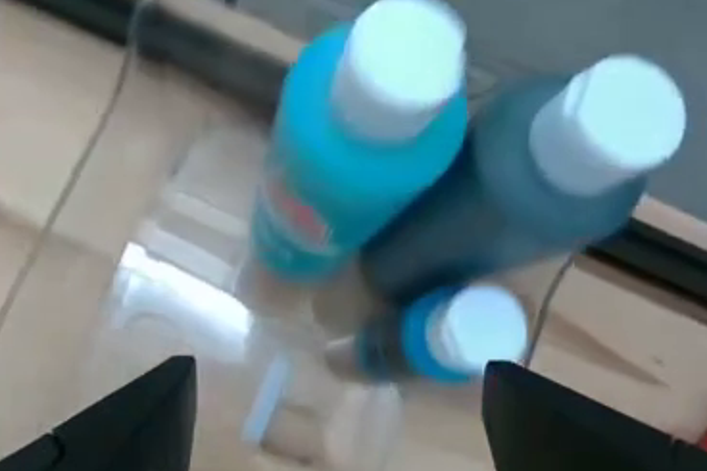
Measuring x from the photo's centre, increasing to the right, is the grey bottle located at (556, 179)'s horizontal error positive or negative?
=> Positive.
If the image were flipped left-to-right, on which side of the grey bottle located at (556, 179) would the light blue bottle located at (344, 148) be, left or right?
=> Right.
